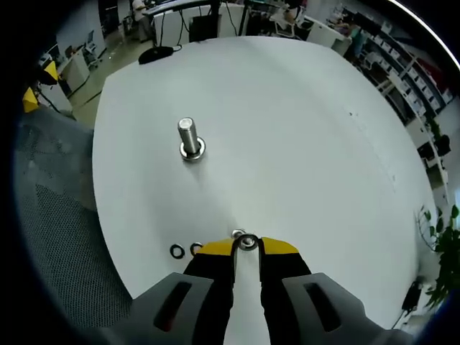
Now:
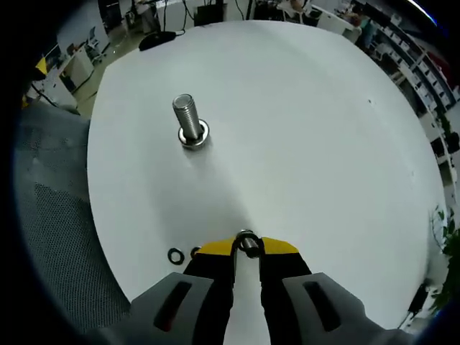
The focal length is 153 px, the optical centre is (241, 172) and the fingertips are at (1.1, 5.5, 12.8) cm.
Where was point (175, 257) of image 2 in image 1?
[177, 252]
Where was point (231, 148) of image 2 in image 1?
[224, 161]
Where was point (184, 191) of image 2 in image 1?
[184, 197]
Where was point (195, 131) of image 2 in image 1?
[194, 147]
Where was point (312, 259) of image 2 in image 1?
[309, 258]
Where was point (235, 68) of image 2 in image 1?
[228, 86]
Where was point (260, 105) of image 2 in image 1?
[249, 122]
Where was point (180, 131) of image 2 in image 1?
[180, 146]
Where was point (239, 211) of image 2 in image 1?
[232, 215]
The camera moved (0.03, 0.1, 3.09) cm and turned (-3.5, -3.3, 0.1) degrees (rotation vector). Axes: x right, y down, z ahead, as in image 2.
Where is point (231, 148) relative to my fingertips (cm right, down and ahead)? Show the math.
Same point in image 1: (224, 161)
Lens distortion: small
Corrected for the turn = (224, 161) rotated by (3.5, 3.3, -0.1) degrees = (233, 152)
Parallax in y = 152 - 148 = 4 px, too small to triangulate
Depth ≈ 17.3 cm
Right of the camera = (x - centre x) * depth / focal length = (231 - 241) * 17.3 / 153 = -1.1 cm
Down from the camera = (y - centre y) * depth / focal length = (148 - 172) * 17.3 / 153 = -2.7 cm
From the fingertips = (right, down, depth) - fingertips = (-1.1, -2.7, 17.3) - (1.1, 5.5, 12.8) = (-2.2, -8.2, 4.5) cm
Is that point where the fingertips would close? no
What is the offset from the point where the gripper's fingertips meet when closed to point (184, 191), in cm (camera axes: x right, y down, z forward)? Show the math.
Same point in image 1: (184, 197)
Lens distortion: small
Corrected for the turn = (184, 197) rotated by (3.5, 3.3, -0.1) degrees = (194, 187)
Parallax in x = 194 - 184 = 10 px
Pixels from centre = 194 - 241 = -47 px
Depth = (focal length * move right - pixels from centre * move ahead) / parallax = (153 * 0.03 - (-47) * 3.09) / 10 = (4.59 - (-145.23)) / 10 = 149.82 / 10 = 15.0 cm
Right of the camera ≈ -6.0 cm
Down from the camera ≈ 2.0 cm
From the fingertips = (right, down, depth) - fingertips = (-6.0, 2.0, 15.0) - (1.1, 5.5, 12.8) = (-7.1, -3.5, 2.2) cm
Is that point where the fingertips would close? no
